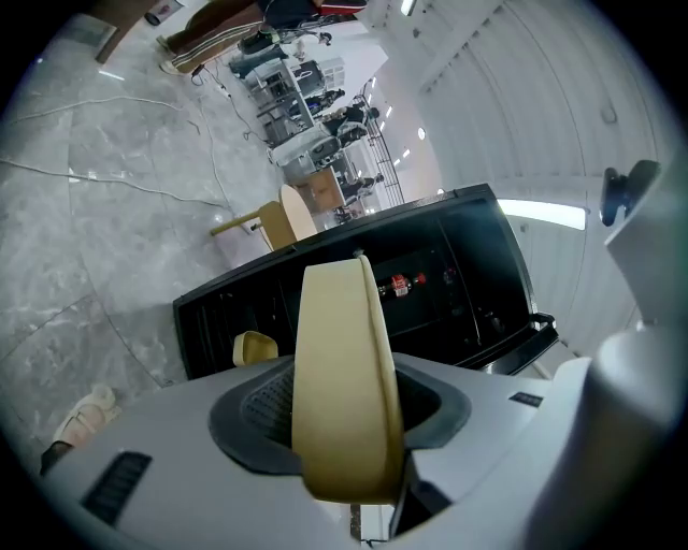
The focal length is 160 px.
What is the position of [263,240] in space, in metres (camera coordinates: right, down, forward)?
(-0.628, -0.274, 1.196)

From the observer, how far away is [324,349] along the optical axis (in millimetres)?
99

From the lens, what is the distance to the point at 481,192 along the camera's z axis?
27.7cm

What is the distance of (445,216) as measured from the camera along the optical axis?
0.32m

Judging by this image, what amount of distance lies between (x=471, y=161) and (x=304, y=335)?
302.2 centimetres

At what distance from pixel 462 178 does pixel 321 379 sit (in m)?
3.20

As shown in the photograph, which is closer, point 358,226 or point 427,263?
point 358,226

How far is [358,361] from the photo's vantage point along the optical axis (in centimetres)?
9.3

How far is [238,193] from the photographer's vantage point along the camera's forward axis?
1018 mm

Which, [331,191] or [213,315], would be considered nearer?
[213,315]

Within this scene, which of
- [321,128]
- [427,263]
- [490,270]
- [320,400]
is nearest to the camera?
[320,400]

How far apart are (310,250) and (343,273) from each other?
230mm

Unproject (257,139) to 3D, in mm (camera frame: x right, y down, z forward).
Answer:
(-1115, -1765, 1598)

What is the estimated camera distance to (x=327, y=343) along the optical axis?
10.0 centimetres

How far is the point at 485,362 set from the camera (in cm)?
22.6

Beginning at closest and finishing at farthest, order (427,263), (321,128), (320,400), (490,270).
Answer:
(320,400) → (490,270) → (427,263) → (321,128)

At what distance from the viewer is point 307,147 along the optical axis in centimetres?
187.9

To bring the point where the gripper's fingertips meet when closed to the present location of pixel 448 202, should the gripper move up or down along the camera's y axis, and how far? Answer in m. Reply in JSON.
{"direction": "up", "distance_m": 0.206}

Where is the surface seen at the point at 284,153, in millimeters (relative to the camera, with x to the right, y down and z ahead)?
(-814, -1681, 1862)

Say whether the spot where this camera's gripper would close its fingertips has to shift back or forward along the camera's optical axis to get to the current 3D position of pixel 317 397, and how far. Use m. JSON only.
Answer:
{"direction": "back", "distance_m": 0.026}

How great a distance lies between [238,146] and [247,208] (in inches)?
28.89

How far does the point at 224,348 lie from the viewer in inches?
16.04

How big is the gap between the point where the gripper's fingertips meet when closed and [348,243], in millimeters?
259

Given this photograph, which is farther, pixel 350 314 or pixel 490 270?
pixel 490 270

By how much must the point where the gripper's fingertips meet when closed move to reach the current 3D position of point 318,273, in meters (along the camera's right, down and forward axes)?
(-0.026, -0.054, 0.008)

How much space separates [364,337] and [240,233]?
3.697 ft

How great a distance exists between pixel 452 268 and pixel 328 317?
0.36 m
